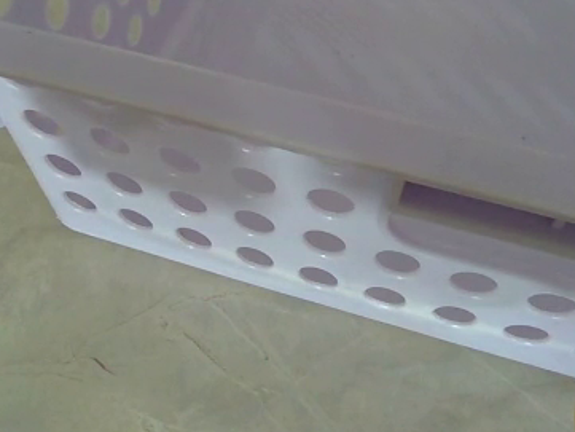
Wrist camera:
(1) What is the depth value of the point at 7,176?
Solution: Approximately 17.9 cm.
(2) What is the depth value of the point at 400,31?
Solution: Approximately 21.5 cm.
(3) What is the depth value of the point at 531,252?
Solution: Approximately 10.4 cm.
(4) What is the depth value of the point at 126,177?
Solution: Approximately 12.8 cm.
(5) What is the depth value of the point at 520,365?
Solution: Approximately 15.5 cm.
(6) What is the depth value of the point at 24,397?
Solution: Approximately 14.6 cm.
